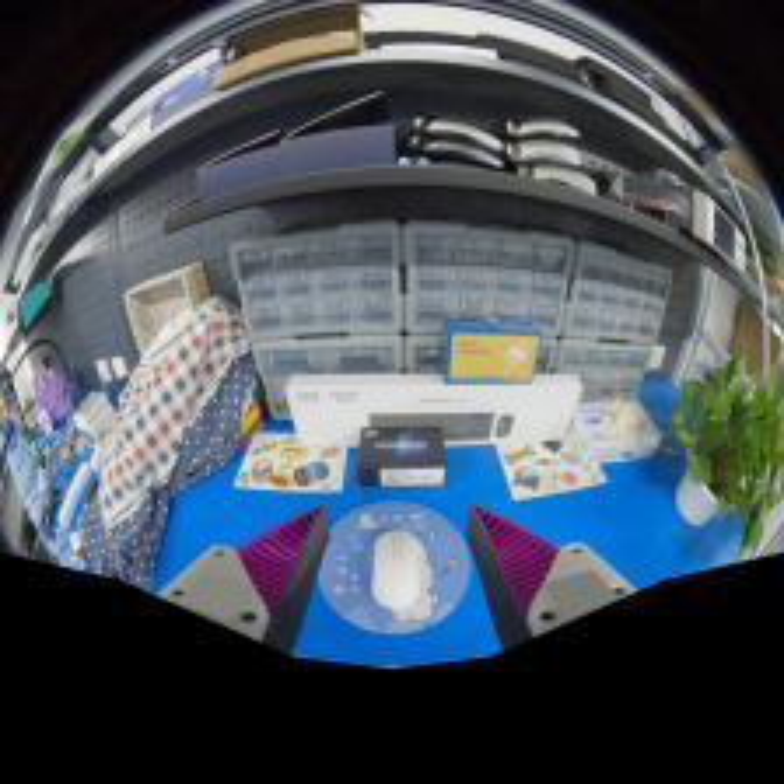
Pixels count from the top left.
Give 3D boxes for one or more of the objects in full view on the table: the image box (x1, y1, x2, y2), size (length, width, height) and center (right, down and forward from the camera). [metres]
1. black box: [357, 427, 444, 486], [0.136, 0.091, 0.055], [0.017, 0.115, 0.509] m
2. sticker sheet: [497, 416, 606, 500], [0.211, 0.117, 0.038], [0.301, 0.123, 0.493] m

